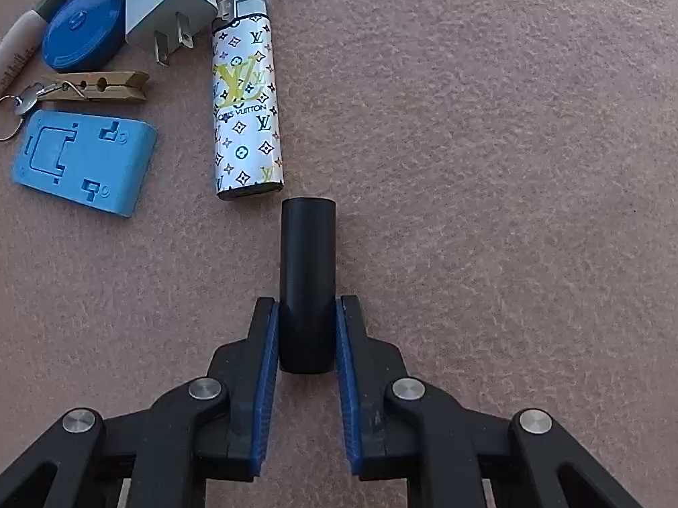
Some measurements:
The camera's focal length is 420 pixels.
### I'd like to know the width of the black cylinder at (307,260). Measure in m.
Around 0.017m.

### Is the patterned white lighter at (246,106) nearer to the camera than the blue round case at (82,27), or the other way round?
The patterned white lighter.

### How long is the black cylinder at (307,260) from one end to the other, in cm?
Around 5.3cm.

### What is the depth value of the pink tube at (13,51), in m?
Around 0.167m.

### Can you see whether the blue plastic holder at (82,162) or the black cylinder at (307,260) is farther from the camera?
The blue plastic holder.

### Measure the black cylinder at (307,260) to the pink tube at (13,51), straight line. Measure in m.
Around 0.188m.

